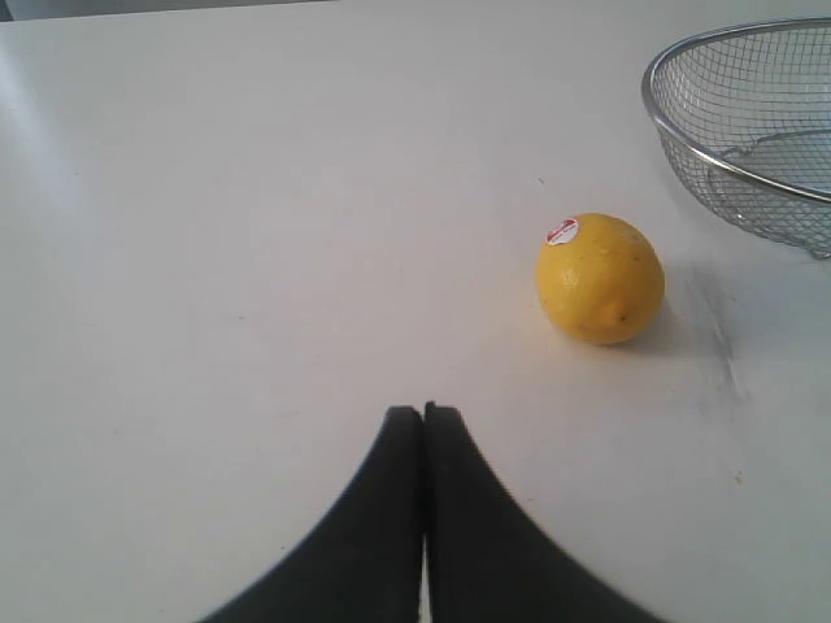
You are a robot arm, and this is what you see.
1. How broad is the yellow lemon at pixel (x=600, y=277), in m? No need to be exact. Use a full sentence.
To fit around the yellow lemon at pixel (x=600, y=277), the fingers should spread 0.05 m.
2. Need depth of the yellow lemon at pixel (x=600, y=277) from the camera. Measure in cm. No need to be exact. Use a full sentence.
Measured from the camera, the yellow lemon at pixel (x=600, y=277) is 27 cm away.
